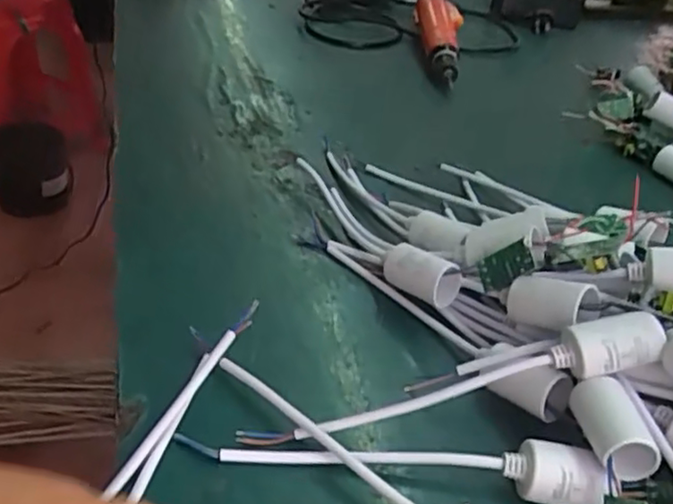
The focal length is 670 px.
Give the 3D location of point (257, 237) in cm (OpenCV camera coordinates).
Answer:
(-5.6, -1.1, 47.6)

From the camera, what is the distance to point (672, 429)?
0.318 meters

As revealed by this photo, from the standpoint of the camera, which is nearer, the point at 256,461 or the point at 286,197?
the point at 256,461

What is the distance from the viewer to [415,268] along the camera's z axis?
40.8 centimetres

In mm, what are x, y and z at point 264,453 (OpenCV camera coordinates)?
(-35, 97, 324)

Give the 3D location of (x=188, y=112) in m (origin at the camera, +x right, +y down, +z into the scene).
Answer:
(-0.139, -0.132, 0.629)

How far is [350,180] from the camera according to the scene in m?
0.536

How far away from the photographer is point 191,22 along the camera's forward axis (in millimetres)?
857

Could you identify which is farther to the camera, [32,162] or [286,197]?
[32,162]

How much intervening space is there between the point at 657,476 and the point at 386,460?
0.419 ft

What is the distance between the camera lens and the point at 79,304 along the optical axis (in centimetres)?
154.3

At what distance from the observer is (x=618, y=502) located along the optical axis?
0.966 feet

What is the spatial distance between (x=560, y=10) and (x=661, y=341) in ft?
2.420

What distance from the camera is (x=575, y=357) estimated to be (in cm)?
33.3

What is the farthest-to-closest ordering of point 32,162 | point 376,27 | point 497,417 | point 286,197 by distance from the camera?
point 32,162
point 376,27
point 286,197
point 497,417

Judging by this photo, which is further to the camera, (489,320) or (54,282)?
(54,282)

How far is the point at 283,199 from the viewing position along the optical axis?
0.528 metres

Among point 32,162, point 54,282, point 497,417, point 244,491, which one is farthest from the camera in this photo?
point 32,162

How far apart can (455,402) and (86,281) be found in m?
1.345

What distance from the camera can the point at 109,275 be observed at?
154.0cm

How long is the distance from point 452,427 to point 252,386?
107mm

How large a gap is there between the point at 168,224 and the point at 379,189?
176mm

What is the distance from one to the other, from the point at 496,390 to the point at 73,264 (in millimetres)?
1375
